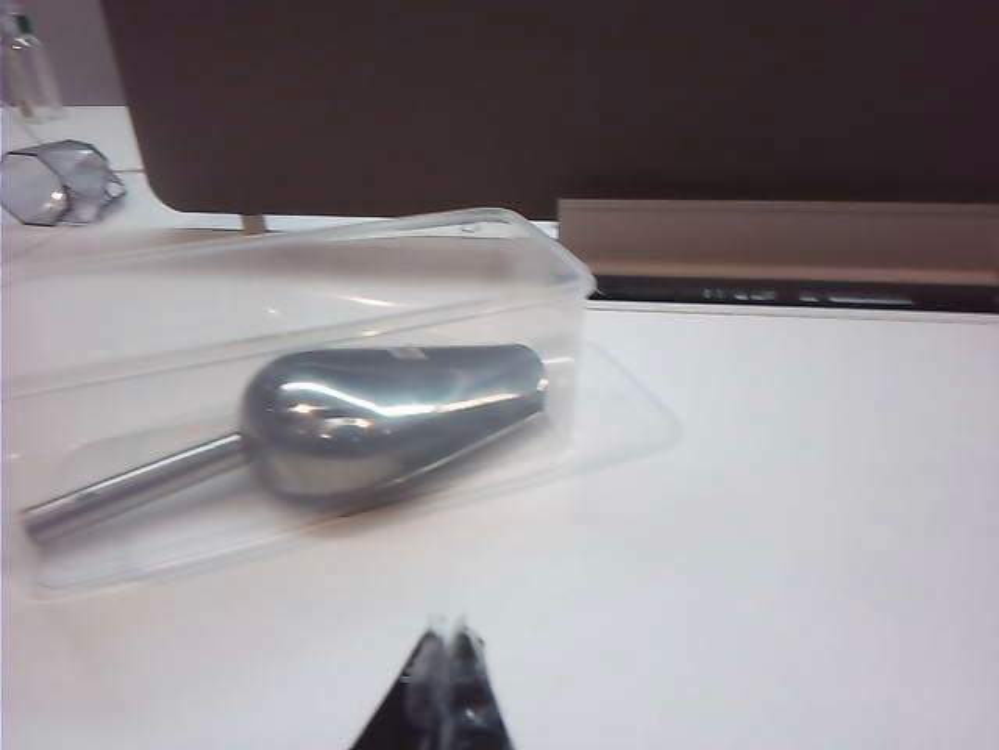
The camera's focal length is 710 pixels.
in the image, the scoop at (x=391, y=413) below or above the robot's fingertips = above
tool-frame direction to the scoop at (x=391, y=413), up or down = down
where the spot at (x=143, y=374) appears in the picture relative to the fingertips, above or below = above
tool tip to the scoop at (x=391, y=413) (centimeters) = 26.4
